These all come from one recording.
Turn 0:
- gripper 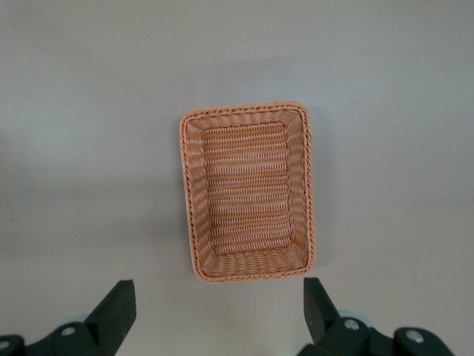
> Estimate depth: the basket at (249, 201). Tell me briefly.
The depth is 0.61 meters.
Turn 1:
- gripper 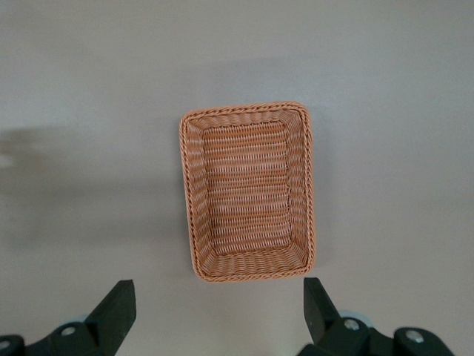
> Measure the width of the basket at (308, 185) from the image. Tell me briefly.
Maybe 0.24 meters.
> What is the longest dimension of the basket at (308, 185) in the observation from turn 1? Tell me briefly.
0.34 meters, roughly.
